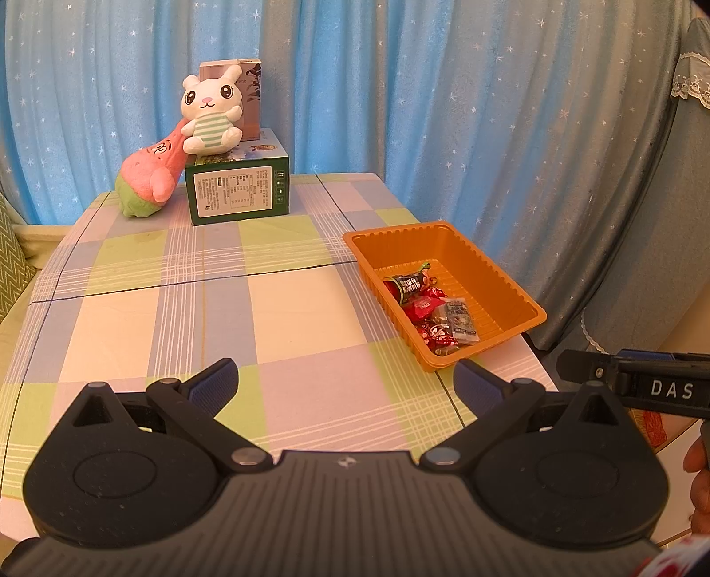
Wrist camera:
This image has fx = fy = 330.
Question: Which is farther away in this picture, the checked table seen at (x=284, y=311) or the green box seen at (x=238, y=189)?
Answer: The green box.

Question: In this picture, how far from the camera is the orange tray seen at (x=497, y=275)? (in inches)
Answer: 19.3 in.

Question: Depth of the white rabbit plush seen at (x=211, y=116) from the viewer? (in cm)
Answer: 54.1 cm.

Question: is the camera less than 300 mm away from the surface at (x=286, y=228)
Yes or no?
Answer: No.

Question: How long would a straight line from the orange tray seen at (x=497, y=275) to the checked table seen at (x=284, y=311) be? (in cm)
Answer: 33.4 cm.

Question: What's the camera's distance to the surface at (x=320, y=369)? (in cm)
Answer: 40.2 cm.

